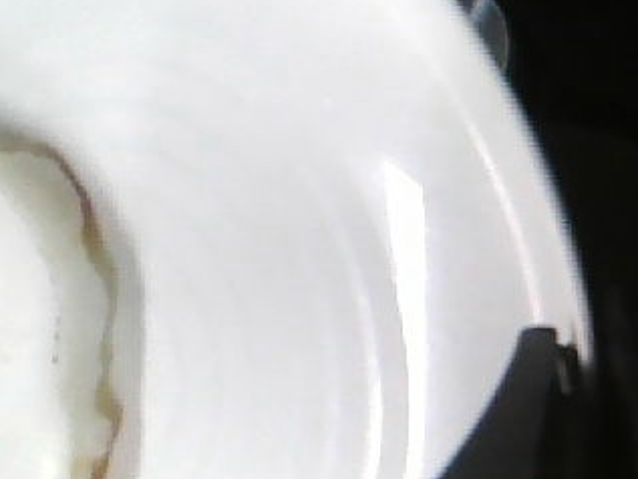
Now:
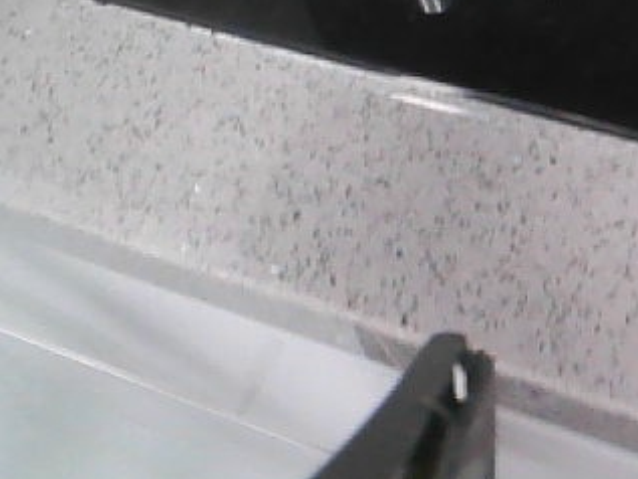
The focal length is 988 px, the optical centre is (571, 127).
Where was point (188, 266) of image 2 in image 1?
out of view
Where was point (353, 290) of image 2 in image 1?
out of view
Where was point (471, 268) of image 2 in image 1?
out of view
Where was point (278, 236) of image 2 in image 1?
out of view
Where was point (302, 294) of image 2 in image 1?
out of view
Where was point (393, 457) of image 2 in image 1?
on the gripper
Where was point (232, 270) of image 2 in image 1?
out of view
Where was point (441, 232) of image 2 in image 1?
out of view
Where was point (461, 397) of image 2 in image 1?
on the gripper
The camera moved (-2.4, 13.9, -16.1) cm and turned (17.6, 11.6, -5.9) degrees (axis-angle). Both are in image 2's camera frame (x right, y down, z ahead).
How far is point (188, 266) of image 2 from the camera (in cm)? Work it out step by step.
Same point in image 1: out of view, so can't triangulate
Depth ~ 31.8 cm
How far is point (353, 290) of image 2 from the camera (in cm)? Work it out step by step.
Same point in image 1: out of view, so can't triangulate
Depth ~ 30.7 cm
